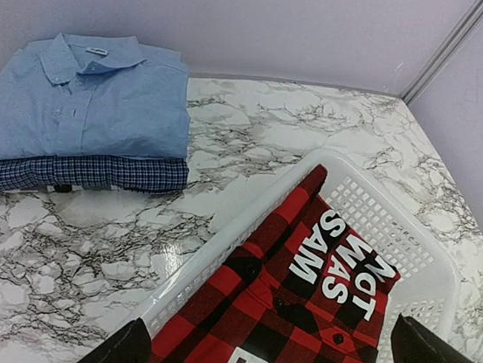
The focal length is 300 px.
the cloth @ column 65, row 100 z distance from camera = 27.8 cm
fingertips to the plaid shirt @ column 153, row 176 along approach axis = 23.8 cm
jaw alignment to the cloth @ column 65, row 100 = Left by 23.8 cm, up by 6.3 cm
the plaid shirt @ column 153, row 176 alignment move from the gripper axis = Left by 13.6 cm, down by 3.7 cm
